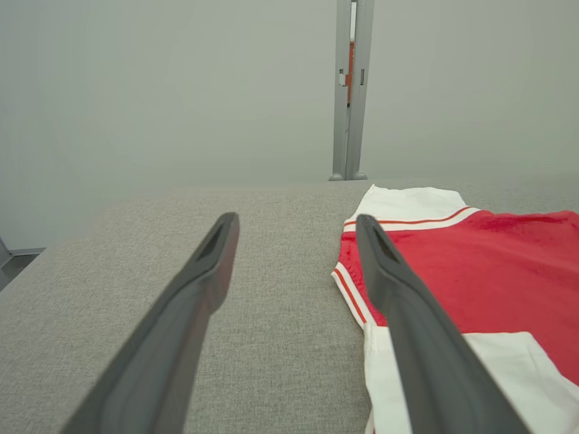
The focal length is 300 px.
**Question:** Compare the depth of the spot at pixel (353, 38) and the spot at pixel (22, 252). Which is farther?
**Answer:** the spot at pixel (22, 252)

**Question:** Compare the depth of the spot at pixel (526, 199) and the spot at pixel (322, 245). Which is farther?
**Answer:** the spot at pixel (526, 199)

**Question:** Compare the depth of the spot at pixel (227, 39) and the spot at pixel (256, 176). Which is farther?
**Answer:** the spot at pixel (256, 176)

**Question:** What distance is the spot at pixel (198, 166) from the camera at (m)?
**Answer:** approx. 0.764m

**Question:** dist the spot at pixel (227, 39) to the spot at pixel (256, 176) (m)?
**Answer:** approx. 0.328m

